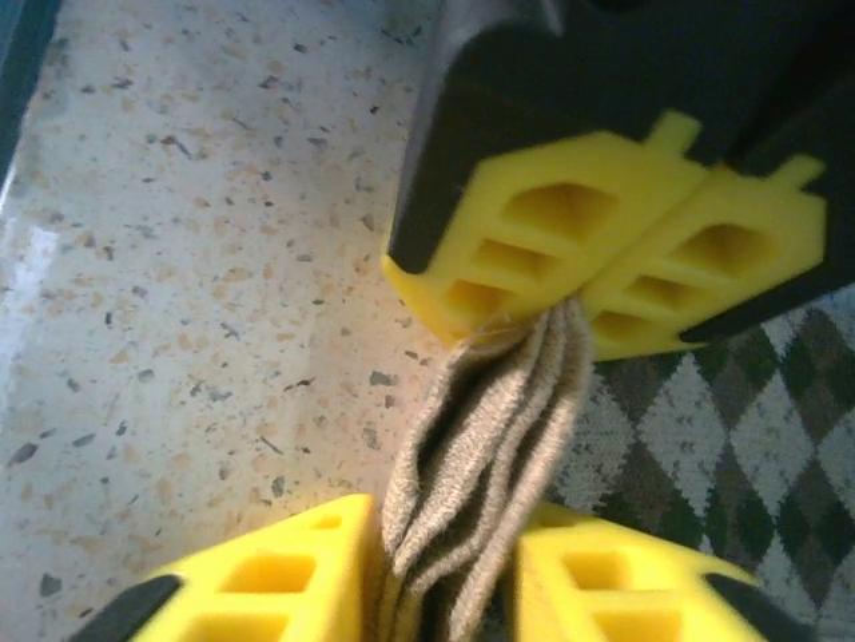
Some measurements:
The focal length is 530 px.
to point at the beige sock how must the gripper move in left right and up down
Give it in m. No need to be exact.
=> right: 0.01, up: 0.02
